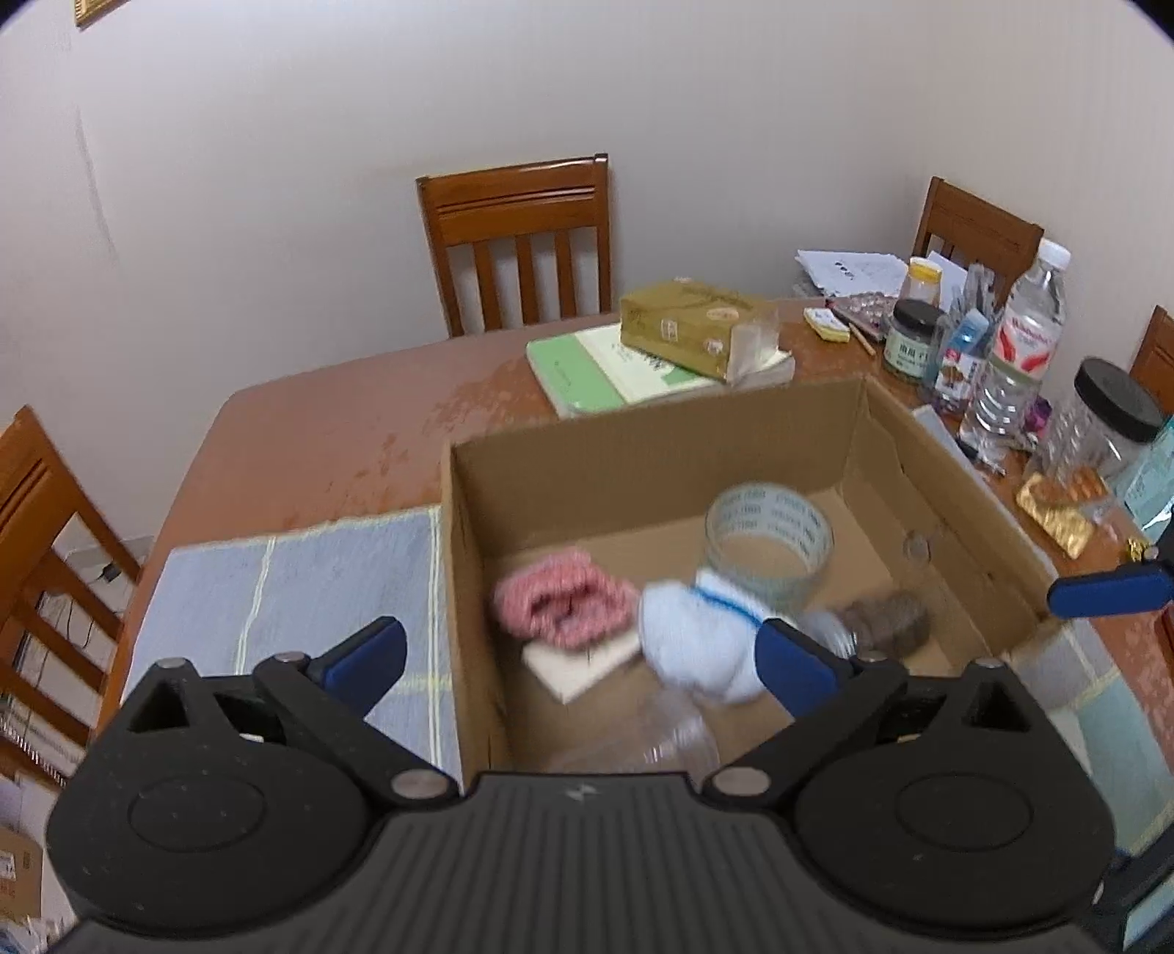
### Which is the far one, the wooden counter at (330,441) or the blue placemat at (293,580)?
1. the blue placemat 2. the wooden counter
2

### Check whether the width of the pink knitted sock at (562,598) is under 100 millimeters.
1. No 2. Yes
2

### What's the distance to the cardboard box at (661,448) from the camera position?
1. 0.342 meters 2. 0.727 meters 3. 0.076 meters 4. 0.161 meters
1

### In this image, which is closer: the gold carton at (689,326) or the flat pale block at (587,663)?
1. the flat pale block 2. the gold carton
1

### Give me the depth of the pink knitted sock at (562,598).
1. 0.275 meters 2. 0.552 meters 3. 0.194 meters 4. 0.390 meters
1

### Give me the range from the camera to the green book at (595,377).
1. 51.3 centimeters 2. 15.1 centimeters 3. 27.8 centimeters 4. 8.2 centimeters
1

